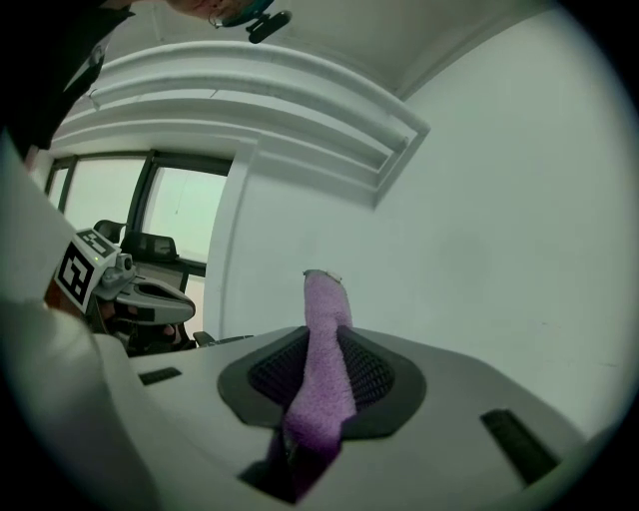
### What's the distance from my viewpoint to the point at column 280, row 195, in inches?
It's about 34.5 in away.

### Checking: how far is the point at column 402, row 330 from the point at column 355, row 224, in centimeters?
The distance is about 73.0 cm.

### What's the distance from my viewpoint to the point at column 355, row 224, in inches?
Around 40.9 in.

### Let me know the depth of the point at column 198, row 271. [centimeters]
Depth: 89.5 cm.

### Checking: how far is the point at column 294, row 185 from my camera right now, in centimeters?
The depth is 89.4 cm.

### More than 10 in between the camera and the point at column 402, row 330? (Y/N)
Y

